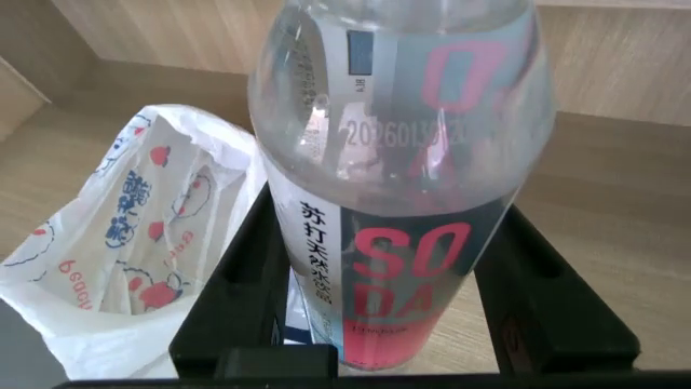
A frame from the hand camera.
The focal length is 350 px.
greater camera distance (the point at x=352, y=294, the point at x=87, y=205) = point at x=87, y=205
farthest of the point at x=202, y=210 and the point at x=43, y=113 = point at x=43, y=113
the point at x=202, y=210 ↔ the point at x=352, y=294 distance (centimeters) = 44.9
